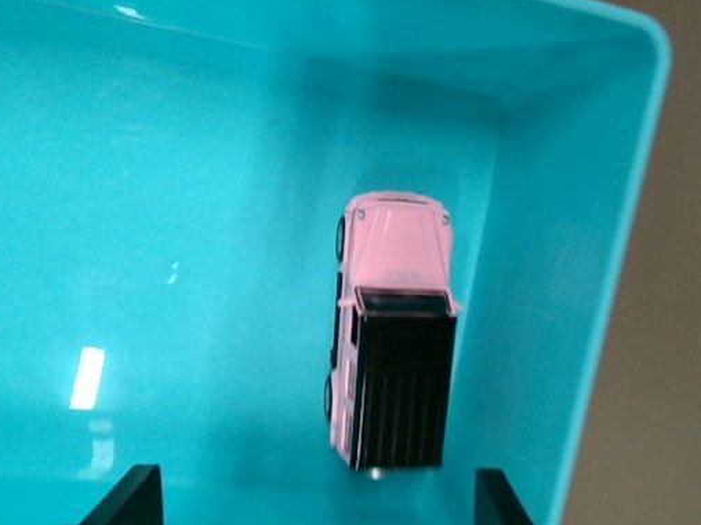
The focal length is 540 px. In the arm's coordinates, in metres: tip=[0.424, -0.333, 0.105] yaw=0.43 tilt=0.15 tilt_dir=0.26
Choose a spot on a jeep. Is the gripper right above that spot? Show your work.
Jeep: pixel (391, 332)
Spot straight below the gripper: (302, 369)
Offset right in the image ≈ 0.037 m
Offset up in the image ≈ 0.028 m
Image right, in the arm's axes = (cos(yaw), sin(yaw)) = (cos(0.43), sin(0.43)) = (0.909, 0.417)
Image up, in the arm's axes = (-sin(yaw), cos(yaw)) = (-0.417, 0.909)
Move = offset right * image right + offset up * image up = 0.037 * (0.909, 0.417) + 0.028 * (-0.417, 0.909) = (0.022, 0.041) m
Target = tip + move = (0.424, -0.333) + (0.022, 0.041) = (0.446, -0.292) m
Distance to move = sqrt(0.022^2 + 0.041^2) = 0.047 m
Lined up (within 0.02 m)? 0.047 >= 0.02, so no
